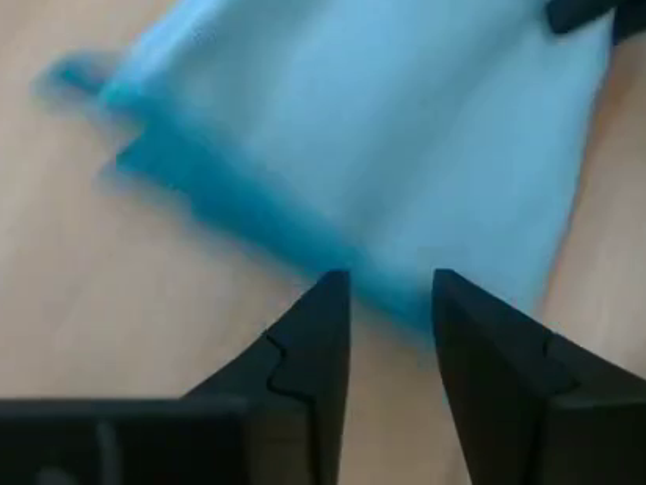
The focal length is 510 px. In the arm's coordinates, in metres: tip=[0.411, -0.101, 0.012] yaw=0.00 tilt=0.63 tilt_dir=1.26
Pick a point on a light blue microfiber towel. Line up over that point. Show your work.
Light blue microfiber towel: at (353, 87)
Spot straight below the gripper: (377, 299)
Gap right in the image ≈ -0.006 m
Gap up in the image ≈ 0.052 m
Image right, in the arm's axes = (cos(yaw), sin(yaw)) = (cos(0.00), sin(0.00)) = (1.000, 0.000)
Image up, in the arm's axes = (-sin(yaw), cos(yaw)) = (0.000, 1.000)
Move = gap right · image right + gap up · image up = -0.006 · (1.000, 0.000) + 0.052 · (0.000, 1.000) = (-0.006, 0.052) m
Target = tip + move = (0.411, -0.101) + (-0.006, 0.052) = (0.405, -0.049) m
Distance to move = √((-0.006)² + 0.052²) = 0.052 m
Lined up before moving (within 0.02 m)? 0.052 ≥ 0.02, so no
